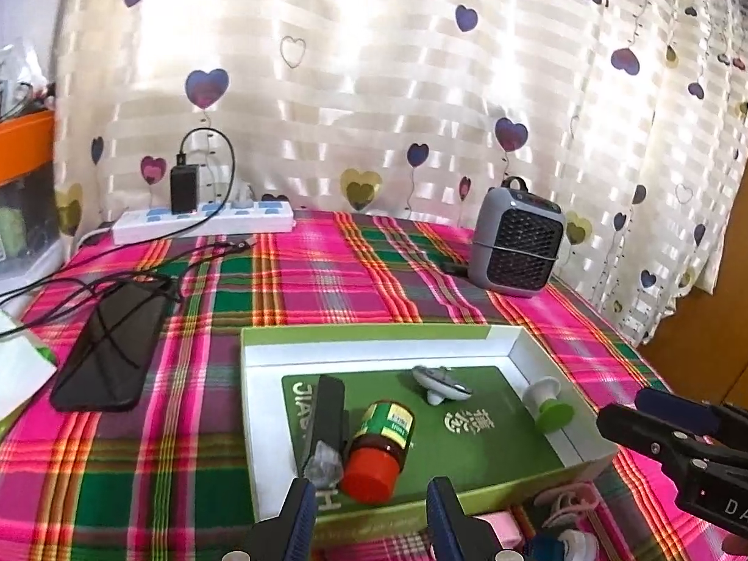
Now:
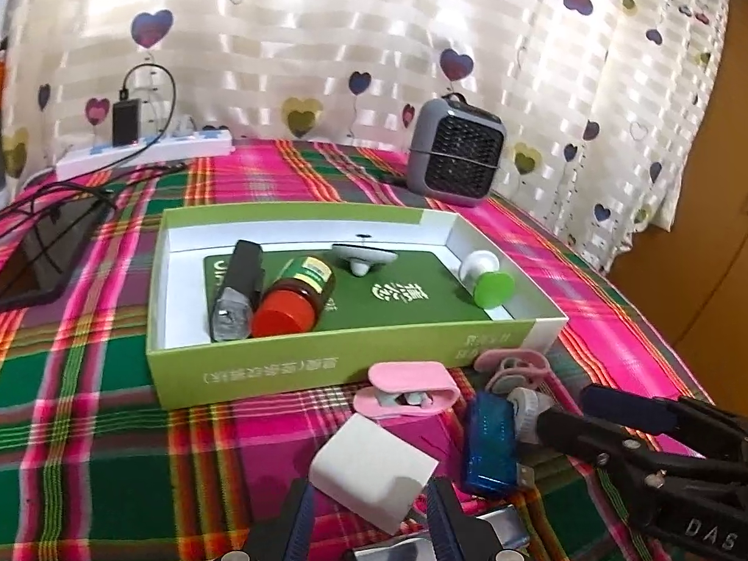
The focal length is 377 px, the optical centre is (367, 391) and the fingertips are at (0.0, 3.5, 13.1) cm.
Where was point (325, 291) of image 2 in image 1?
[407, 443]
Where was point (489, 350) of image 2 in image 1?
[548, 489]
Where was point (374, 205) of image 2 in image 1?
[442, 316]
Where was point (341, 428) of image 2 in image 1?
out of view
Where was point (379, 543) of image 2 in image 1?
out of view
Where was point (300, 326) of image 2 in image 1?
[387, 486]
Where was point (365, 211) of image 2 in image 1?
[436, 330]
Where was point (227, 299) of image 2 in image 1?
[319, 457]
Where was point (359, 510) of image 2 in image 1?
out of view
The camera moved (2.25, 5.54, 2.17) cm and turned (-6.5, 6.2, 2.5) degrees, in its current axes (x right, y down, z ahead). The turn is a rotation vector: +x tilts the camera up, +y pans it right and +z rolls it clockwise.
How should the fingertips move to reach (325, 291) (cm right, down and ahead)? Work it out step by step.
In image 1: (407, 443)
Lens distortion: small
Without the rotation = (407, 443) rotated by (6.5, -6.2, -2.5) degrees = (367, 399)
Parallax in y = 399 − 291 = 108 px
Pixels from centre = 399 − 391 = 8 px
Depth = (focal length × move down − pixels from centre × move ahead) / parallax = (377 × 5.54 − 8 × 2.17) / 108 = (2088.58 − 17.36) / 108 = 2071.22 / 108 = 19.2 cm
Right of the camera = (x − centre x) × depth / focal length = (325 − 367) × 19.2 / 377 = -2.1 cm
Down from the camera = (y − centre y) × depth / focal length = (291 − 391) × 19.2 / 377 = -5.1 cm
From the fingertips = (right, down, depth) − fingertips = (-2.1, -5.1, 19.2) − (0.0, 3.5, 13.1) = (-2.1, -8.6, 6.1) cm
If I closed now, would that point be between the fingertips? no
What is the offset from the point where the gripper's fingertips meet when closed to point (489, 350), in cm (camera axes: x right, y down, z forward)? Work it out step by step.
In image 1: (548, 489)
Lens distortion: too large to triangulate
Depth by eye ≈ 20.5 cm
Right of the camera ≈ 6.9 cm
Down from the camera ≈ -2.3 cm
From the fingertips = (right, down, depth) − fingertips = (6.9, -2.3, 20.5) − (0.0, 3.5, 13.1) = (6.9, -5.8, 7.4) cm
If I closed now, would that point be between the fingertips? no
